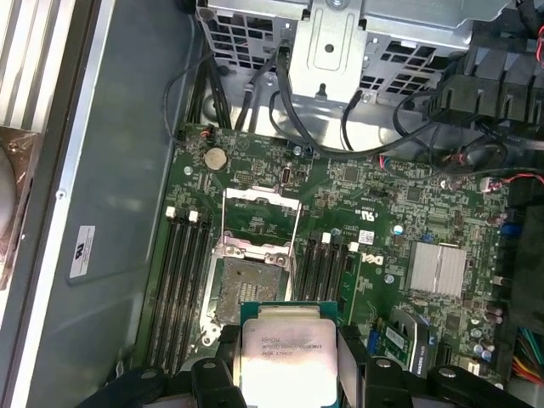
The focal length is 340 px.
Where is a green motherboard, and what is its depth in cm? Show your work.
Location: (367, 223)
Endpoints: (155, 243), (487, 303)
Apparent size = √((487 - 155)² + (303 - 243)²) = 337 px
Physical size ≈ 29.9 cm
Depth = focal length · physical size / apparent size = 340 · 29.9 / 337 = 30.2 cm
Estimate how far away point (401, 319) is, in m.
0.25
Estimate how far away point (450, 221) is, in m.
0.30
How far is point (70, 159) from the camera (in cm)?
15.8
